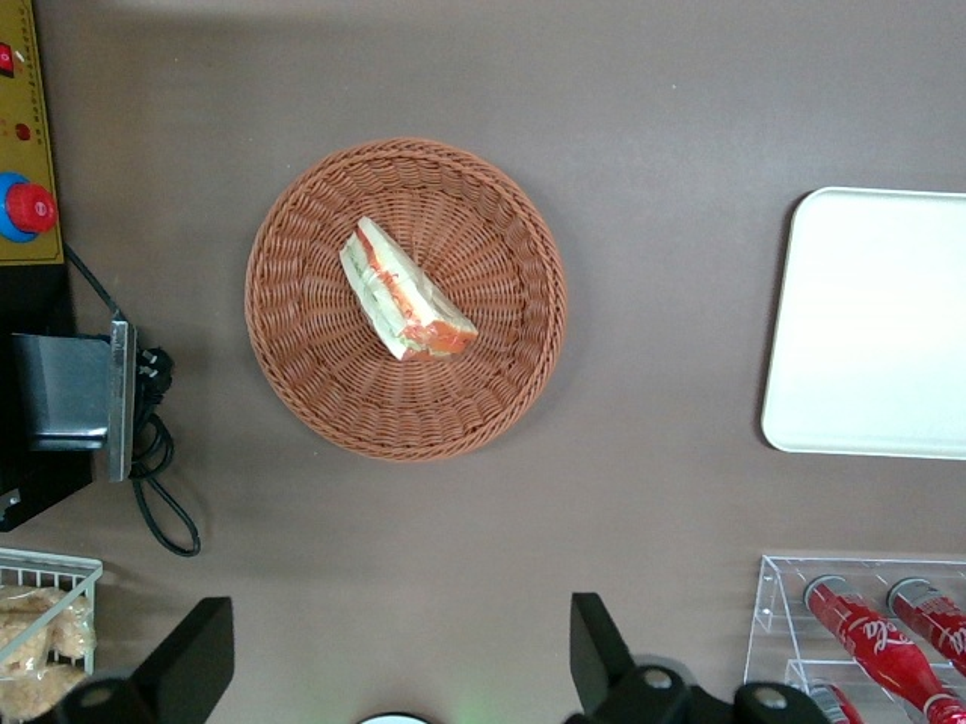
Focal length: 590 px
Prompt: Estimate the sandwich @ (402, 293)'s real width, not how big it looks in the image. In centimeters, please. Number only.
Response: 6.5

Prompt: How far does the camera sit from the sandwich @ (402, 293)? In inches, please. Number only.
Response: 18.8

